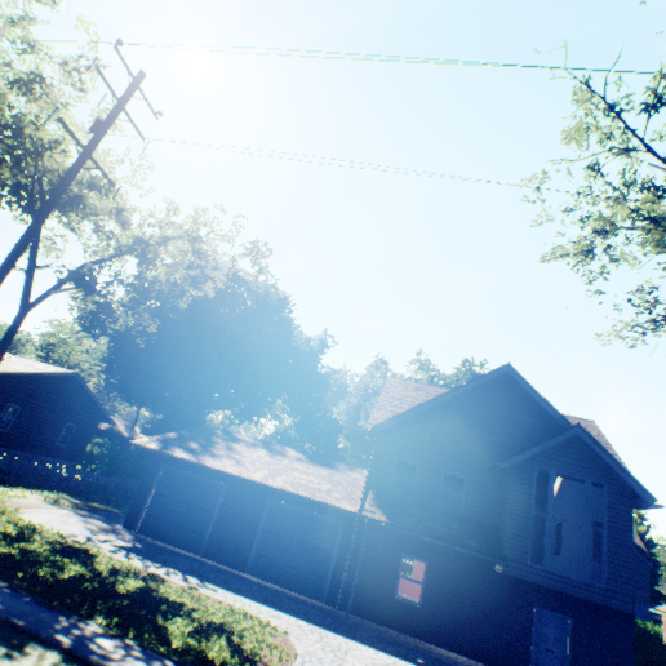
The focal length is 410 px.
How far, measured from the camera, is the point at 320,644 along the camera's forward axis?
11.4 meters

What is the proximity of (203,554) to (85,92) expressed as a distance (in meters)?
19.0

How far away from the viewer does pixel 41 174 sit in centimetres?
1740

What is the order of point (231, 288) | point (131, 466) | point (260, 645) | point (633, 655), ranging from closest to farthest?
point (260, 645), point (633, 655), point (131, 466), point (231, 288)

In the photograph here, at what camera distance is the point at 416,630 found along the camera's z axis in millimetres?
15600

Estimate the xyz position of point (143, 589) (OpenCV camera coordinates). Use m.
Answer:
(-4.93, 6.67, 10.86)

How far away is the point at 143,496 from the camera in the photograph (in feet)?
62.5

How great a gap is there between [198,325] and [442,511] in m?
34.0

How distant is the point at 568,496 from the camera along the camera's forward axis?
2228 cm

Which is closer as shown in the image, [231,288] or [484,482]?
[484,482]

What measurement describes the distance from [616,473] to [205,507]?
16562 millimetres

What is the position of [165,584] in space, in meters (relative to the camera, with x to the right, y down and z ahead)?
(-4.85, 7.28, 12.10)

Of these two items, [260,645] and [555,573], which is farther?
[555,573]

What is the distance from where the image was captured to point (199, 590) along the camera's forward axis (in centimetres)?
1277

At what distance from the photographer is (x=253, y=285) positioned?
52.7 meters

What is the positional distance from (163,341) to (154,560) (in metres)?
30.3

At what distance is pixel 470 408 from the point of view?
18.7m

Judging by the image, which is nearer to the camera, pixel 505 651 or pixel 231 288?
pixel 505 651

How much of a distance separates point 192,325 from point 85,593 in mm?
36701

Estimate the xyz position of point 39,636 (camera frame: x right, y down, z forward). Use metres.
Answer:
(-4.88, 5.05, 6.93)

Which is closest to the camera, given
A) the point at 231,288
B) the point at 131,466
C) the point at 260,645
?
the point at 260,645

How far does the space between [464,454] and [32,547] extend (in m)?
15.4

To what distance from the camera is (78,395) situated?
2954cm
